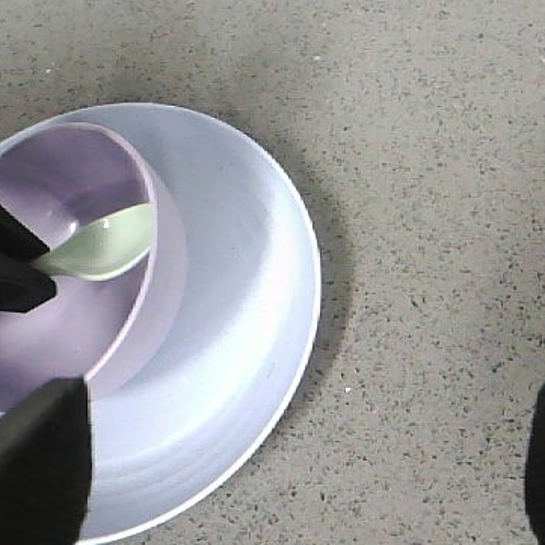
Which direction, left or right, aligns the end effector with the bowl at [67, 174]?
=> Should be left.
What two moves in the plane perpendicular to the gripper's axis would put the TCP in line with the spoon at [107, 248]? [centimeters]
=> It's 9.5 centimeters to the left and 5.4 centimeters down.
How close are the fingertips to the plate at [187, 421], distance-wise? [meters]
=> 0.240 meters, roughly.
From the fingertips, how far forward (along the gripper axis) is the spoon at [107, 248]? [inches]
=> Around 8.8 inches forward.
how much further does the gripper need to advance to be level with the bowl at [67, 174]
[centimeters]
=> Something like 26.9 centimeters.
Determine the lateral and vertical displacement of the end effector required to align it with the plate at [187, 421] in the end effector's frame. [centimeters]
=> In gripper coordinates, pointing the fingers straight at the plate at [187, 421] calls for a shift of 5.9 centimeters to the left and 12.9 centimeters down.
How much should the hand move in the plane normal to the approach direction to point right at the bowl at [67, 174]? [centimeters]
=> Aligning the claw with the bowl at [67, 174] in the end effector's frame takes 12.5 centimeters to the left and 3.1 centimeters down.
